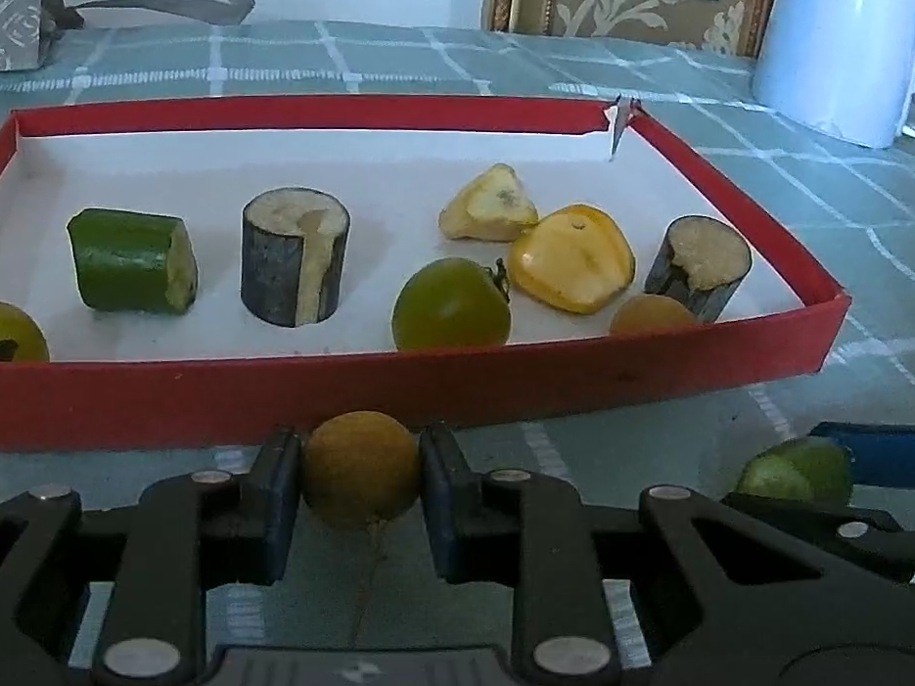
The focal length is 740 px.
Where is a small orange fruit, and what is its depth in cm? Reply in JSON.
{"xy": [362, 470], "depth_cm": 13.6}
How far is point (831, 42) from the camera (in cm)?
51.3
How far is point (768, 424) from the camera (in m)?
0.221
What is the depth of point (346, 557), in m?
0.171
